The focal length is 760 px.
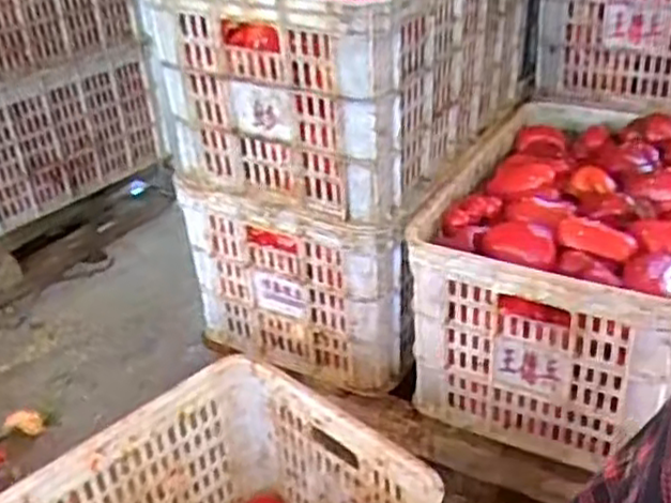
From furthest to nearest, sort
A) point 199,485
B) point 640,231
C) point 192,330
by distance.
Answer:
1. point 192,330
2. point 199,485
3. point 640,231

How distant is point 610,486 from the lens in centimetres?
27.8

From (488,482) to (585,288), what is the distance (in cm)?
42.2

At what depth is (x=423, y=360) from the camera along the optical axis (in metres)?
1.02

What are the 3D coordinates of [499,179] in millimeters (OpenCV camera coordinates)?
(228, -100, 1048)

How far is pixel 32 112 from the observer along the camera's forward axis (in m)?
1.45

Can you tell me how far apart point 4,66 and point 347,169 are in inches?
31.12

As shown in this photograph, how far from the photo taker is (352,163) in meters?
0.91

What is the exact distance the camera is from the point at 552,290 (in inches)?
33.77

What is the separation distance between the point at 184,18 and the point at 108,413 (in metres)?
0.75

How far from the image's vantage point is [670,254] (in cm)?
89.2

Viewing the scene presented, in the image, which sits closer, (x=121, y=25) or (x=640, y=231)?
(x=640, y=231)

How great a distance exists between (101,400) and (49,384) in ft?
0.30

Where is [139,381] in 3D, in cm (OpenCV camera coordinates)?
(-35.6, 23.7, 141.0)

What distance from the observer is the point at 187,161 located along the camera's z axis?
104.5 centimetres

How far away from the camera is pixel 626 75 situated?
1259 millimetres

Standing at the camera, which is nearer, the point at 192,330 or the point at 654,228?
the point at 654,228

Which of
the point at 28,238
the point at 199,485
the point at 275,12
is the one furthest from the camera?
the point at 28,238

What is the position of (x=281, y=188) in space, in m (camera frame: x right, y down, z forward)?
(-0.069, -0.081, 0.988)

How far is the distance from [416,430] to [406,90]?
0.50m

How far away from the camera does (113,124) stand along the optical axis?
158.3 cm

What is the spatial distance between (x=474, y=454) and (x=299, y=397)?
0.995 feet

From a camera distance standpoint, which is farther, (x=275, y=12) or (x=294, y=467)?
(x=294, y=467)
